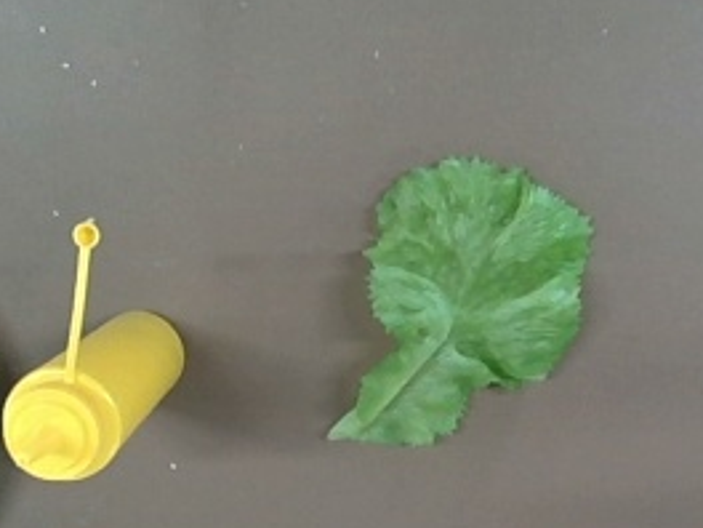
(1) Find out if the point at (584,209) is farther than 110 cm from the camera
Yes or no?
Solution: no
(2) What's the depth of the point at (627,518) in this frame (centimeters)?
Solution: 55.3 cm
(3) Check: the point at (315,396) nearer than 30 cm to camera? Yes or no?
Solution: no
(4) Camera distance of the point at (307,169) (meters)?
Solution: 0.538 m
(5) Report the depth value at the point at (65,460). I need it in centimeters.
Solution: 40.2 cm
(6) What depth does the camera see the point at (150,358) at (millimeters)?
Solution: 488 mm
